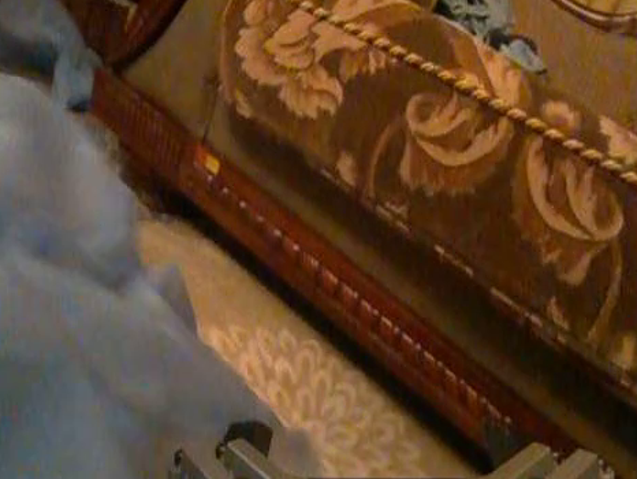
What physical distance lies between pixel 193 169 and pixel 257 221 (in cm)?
15.3

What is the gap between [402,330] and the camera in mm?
714

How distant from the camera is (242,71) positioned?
2.293ft

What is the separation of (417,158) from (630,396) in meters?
0.346

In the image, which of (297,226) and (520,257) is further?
(297,226)

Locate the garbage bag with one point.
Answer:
(30, 342)

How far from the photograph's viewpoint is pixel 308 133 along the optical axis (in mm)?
659

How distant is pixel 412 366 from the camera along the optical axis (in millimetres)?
708

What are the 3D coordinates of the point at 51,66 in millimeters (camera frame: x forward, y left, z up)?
(1152, 650, 314)

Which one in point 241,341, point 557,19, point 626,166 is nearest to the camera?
point 626,166

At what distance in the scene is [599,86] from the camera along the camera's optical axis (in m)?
1.239

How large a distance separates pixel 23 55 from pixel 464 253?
1129 millimetres

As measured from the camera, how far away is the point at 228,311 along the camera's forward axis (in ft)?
2.654

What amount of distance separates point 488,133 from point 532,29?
0.945m

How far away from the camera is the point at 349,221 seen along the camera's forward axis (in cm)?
73.9

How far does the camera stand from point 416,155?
0.594m

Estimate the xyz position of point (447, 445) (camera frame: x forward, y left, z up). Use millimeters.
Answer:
(769, -233, -278)

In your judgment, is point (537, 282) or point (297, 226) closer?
point (537, 282)
